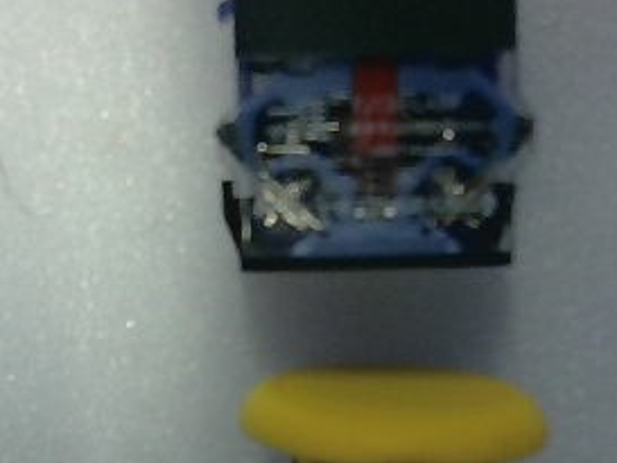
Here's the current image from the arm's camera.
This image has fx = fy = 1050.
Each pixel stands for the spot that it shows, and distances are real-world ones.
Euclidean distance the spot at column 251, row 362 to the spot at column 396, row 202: 1.7 inches
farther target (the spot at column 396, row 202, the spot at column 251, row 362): the spot at column 251, row 362
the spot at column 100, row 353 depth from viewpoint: 6.0 inches
